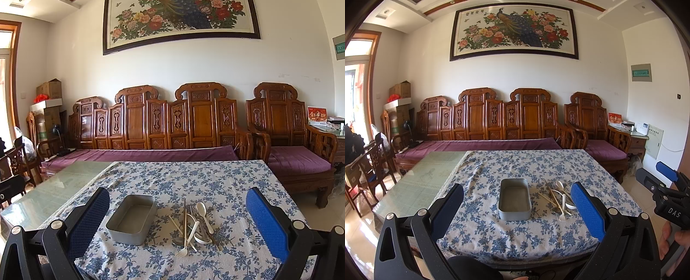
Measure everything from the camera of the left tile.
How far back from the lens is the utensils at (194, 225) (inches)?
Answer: ~18.6 inches.
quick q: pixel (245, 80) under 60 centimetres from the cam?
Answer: No.
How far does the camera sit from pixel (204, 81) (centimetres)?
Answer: ~164.8 centimetres.
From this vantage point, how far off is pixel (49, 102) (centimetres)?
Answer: ~172.1 centimetres.
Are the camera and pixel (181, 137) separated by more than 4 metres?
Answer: No.
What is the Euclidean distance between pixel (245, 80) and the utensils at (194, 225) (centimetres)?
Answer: ~155.2 centimetres.
